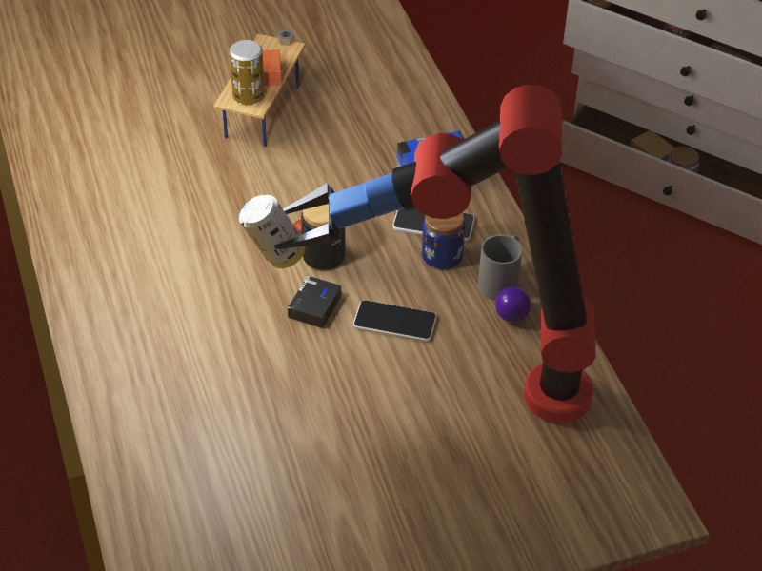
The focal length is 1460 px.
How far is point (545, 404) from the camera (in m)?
2.536
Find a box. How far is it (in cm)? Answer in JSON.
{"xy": [314, 302], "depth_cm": 270.4}
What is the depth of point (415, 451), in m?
2.506
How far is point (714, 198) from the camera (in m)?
4.145
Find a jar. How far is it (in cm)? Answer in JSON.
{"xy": [270, 230], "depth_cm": 230.1}
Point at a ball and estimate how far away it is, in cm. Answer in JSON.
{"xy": [512, 305], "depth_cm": 266.8}
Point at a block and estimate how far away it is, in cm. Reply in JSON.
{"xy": [271, 68], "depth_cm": 300.7}
